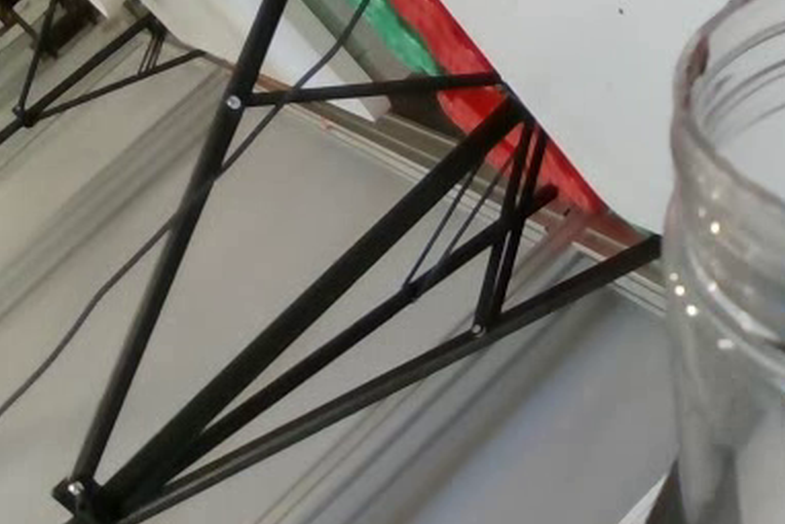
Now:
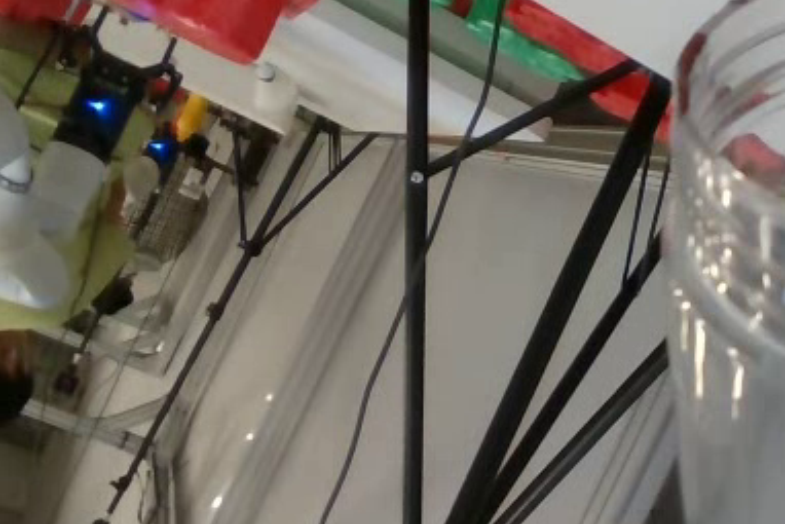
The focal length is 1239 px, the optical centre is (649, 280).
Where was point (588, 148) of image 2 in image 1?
[414, 147]
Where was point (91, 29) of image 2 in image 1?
out of view
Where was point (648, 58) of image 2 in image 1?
[512, 75]
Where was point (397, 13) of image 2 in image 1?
out of view
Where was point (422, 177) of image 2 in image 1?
[239, 104]
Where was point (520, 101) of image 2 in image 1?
[365, 72]
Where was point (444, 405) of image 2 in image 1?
[170, 346]
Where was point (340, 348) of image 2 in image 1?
[80, 251]
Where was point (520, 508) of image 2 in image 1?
[216, 470]
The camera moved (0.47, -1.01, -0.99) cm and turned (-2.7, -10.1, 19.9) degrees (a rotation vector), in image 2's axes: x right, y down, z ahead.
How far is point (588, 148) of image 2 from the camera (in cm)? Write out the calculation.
Match in image 1: (414, 147)
Lens distortion: small
Without the rotation = (414, 147) rotated by (2.7, 10.1, -19.9) degrees = (590, 142)
Disparity in y = 142 - 148 = -6 px, too small to triangulate
Estimated depth: about 162.5 cm
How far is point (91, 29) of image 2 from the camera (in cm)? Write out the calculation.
Match in image 1: out of view, so can't triangulate
Estimated depth: about 161.9 cm
